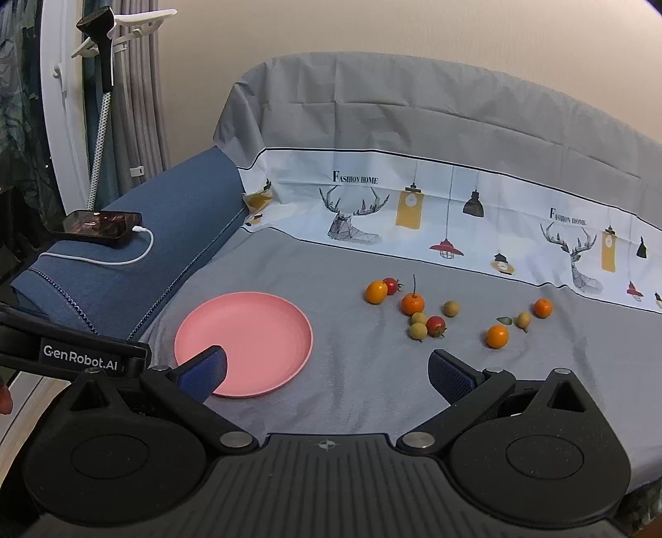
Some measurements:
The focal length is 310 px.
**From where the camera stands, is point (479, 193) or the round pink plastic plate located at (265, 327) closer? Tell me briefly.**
Going with the round pink plastic plate located at (265, 327).

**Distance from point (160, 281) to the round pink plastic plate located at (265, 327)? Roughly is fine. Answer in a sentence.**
I'd say 0.19 m.

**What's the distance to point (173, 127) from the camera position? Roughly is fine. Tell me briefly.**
0.98 m, roughly.

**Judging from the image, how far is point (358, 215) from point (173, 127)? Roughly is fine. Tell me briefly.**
Somewhere around 0.82 m.

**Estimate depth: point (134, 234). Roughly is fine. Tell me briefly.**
0.40 m.

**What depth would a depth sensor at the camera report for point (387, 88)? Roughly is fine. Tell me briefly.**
0.65 m.

